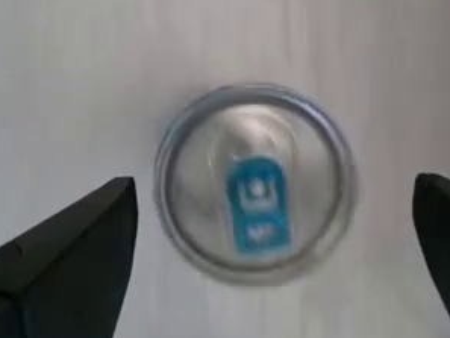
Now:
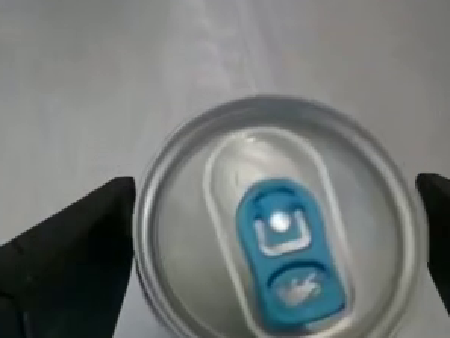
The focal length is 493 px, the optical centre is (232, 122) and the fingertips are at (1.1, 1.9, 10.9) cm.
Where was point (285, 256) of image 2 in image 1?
[257, 213]
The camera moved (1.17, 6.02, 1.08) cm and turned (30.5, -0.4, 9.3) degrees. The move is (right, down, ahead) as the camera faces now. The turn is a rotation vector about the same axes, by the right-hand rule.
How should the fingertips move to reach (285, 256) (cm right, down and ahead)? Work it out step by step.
Same point in image 1: (257, 213)
Lens distortion: small
With the camera's turn undone = (257, 213) rotated by (-30.5, 0.4, -9.3) degrees = (313, 540)
Shift in y = 540 - 256 = 284 px
Pixels from centre = 540 - 122 = 418 px
Depth = (focal length * move down - pixels from centre * move ahead) / shift = (493 * 6.02 - 418 * 1.08) / 284 = (2967.86 - 451.44) / 284 = 2516.42 / 284 = 8.9 cm
Right of the camera = (x - centre x) * depth / focal length = (285 - 232) * 8.9 / 493 = 1.0 cm
Down from the camera = (y - centre y) * depth / focal length = (256 - 122) * 8.9 / 493 = 2.4 cm
From the fingertips = (right, down, depth) - fingertips = (1.0, 2.4, 8.9) - (1.1, 1.9, 10.9) = (-0.1, 0.5, -2.0) cm
Between the fingers? yes
